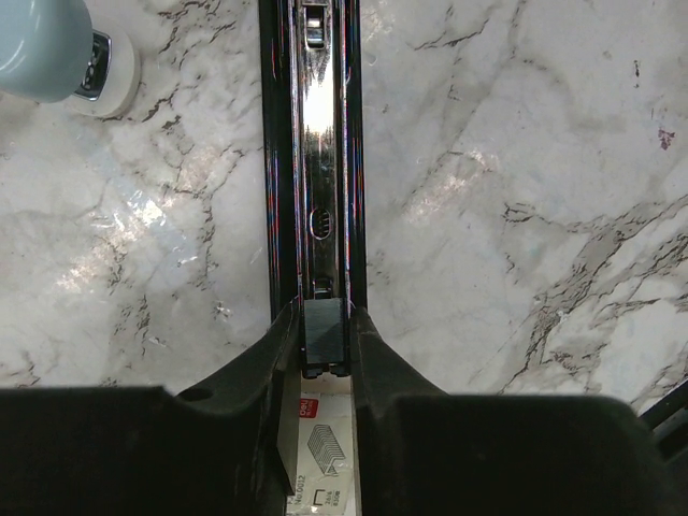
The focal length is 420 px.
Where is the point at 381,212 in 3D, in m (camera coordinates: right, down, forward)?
(0.013, -0.019, 0.159)

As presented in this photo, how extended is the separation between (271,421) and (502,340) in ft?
0.45

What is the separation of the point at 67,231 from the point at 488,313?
0.532 ft

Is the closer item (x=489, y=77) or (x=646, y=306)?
(x=489, y=77)

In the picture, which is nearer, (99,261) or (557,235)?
(99,261)

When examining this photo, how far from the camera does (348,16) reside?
137mm

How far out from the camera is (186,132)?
14.3 cm

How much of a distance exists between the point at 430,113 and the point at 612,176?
3.21 inches

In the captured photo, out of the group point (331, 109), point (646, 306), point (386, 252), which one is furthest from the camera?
point (646, 306)

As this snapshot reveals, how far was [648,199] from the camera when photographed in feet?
0.57

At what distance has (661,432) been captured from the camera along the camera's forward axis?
0.21m

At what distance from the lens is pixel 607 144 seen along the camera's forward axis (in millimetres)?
166

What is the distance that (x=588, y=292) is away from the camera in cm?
18.0

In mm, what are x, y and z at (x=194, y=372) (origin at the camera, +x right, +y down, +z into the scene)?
(-59, 42, 163)

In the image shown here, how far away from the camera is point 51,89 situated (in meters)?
0.10

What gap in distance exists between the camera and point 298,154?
139 millimetres

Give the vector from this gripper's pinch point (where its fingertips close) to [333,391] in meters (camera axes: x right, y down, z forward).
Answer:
(0.001, 0.029, 0.008)

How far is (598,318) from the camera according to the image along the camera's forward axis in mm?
184

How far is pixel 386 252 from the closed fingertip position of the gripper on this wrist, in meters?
0.03

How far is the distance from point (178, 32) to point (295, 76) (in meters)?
0.04

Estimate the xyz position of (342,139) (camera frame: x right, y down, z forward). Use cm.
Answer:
(-0.2, -4.1, 14.0)

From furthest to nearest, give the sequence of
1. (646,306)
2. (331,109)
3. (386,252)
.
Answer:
(646,306)
(386,252)
(331,109)

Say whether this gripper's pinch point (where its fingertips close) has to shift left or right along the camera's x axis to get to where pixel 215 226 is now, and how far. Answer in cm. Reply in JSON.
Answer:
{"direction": "left", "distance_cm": 4.1}

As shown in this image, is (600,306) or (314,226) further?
(600,306)

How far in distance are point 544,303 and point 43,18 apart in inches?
7.36

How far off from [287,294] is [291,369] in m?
0.06

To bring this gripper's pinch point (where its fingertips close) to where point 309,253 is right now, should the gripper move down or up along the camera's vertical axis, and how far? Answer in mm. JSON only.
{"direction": "up", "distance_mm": 22}
